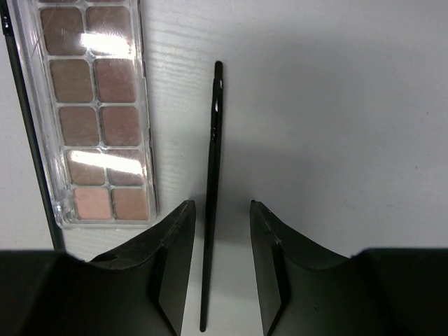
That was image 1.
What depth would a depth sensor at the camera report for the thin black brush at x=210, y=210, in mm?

about 149 mm

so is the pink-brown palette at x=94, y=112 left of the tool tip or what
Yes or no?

yes

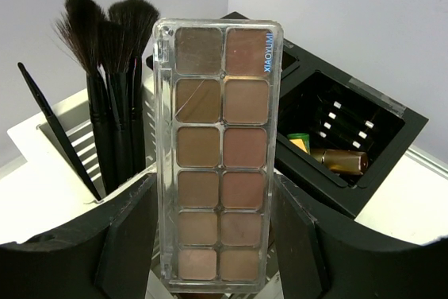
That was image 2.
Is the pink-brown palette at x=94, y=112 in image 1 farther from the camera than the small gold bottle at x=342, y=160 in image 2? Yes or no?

no

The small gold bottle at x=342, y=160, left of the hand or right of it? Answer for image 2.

right

